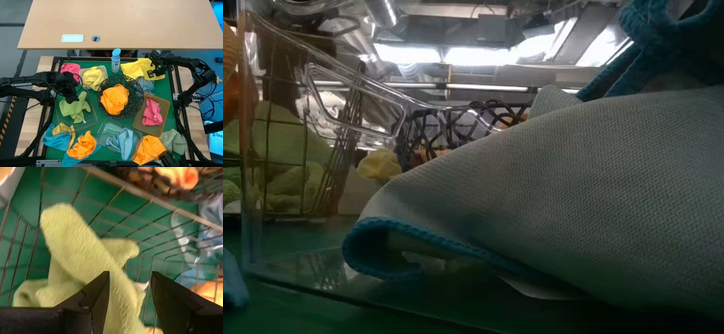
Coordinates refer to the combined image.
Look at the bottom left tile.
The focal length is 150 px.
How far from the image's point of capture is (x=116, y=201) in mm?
258

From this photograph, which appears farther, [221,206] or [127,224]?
[221,206]

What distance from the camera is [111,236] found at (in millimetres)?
253

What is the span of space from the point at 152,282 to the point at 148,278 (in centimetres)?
20.2

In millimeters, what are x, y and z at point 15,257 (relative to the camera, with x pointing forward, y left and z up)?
(189, 122, -9)

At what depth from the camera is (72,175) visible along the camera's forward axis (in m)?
0.221

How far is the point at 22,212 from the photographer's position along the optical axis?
19.2 cm

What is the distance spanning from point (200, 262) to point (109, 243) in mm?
284

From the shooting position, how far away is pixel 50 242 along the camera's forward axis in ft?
0.426

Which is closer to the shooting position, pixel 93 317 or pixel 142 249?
pixel 93 317

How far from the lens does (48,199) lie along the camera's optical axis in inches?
8.13

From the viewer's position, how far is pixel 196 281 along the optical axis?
34.2cm

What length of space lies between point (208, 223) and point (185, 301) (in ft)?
0.415

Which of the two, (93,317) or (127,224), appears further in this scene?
(127,224)

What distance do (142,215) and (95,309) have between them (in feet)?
0.811

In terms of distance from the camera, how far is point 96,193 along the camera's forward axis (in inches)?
9.38

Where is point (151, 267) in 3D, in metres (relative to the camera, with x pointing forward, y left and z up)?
(0.298, -0.079, -0.035)

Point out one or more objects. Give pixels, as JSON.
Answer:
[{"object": "pale green towel", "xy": [83, 255]}]
